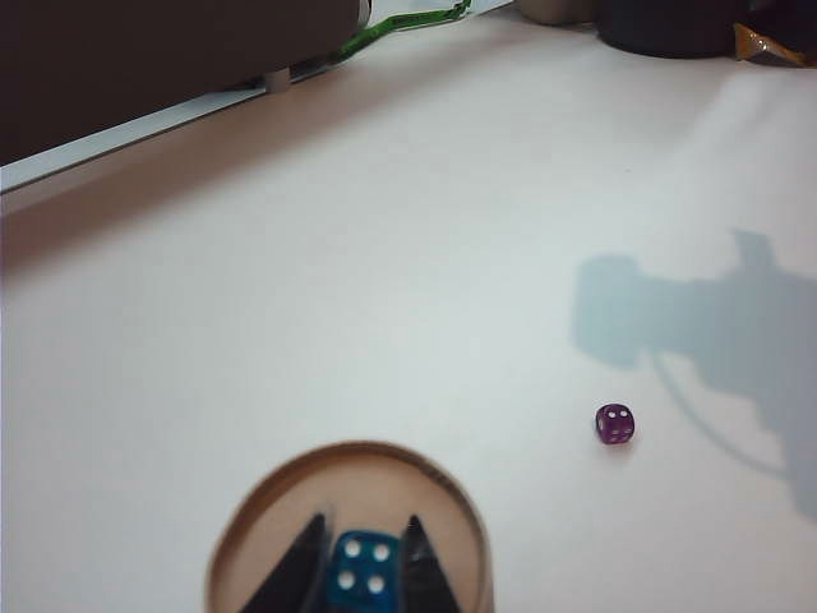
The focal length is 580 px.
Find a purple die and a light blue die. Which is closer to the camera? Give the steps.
Purple die: pixel (615, 425), depth ≈ 23.2 cm
Light blue die: pixel (360, 567), depth ≈ 9.6 cm
Depths: 9.6 < 23.2
Closer to the camera: light blue die
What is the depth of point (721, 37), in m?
0.579
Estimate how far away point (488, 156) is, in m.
0.431
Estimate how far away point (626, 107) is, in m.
0.495
